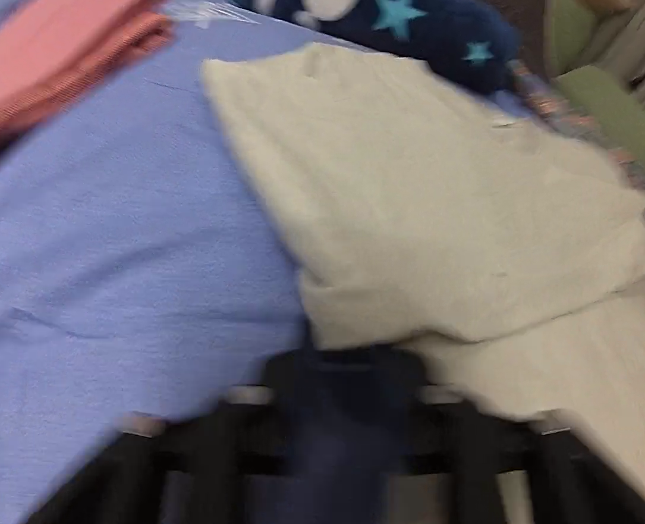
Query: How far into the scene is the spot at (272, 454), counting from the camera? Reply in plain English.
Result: In camera coordinates, the spot at (272, 454) has a depth of 2.7 in.
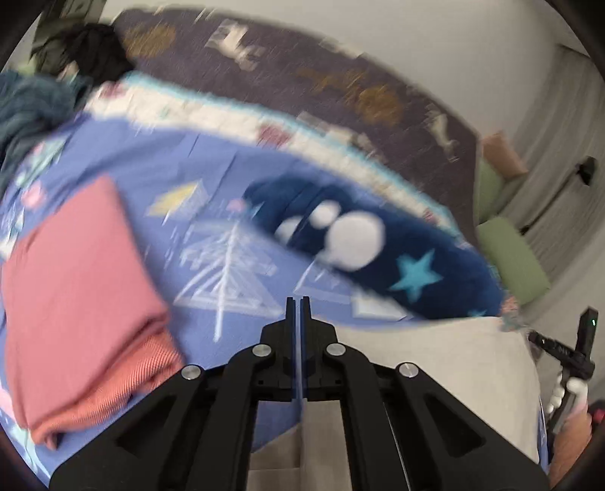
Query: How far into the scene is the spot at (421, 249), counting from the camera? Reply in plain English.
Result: In camera coordinates, the spot at (421, 249) has a depth of 8.6 in.
